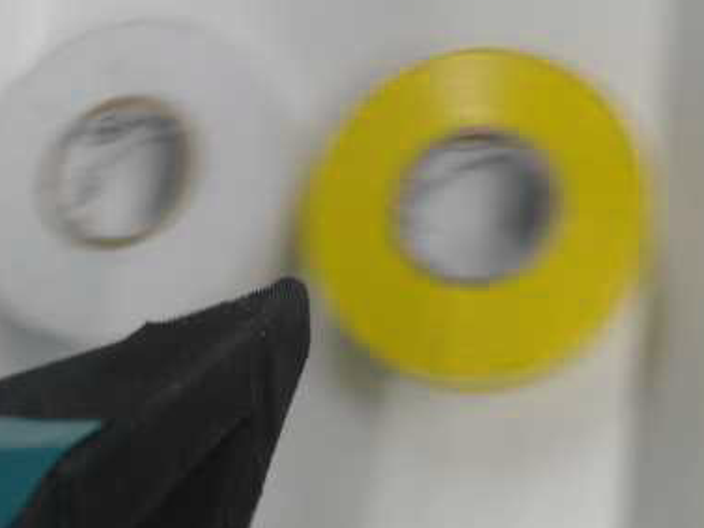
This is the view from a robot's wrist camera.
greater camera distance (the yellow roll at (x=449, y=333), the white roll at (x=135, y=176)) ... the white roll
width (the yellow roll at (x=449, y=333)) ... 7.4 cm
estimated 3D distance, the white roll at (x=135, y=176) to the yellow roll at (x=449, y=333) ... 9.3 cm
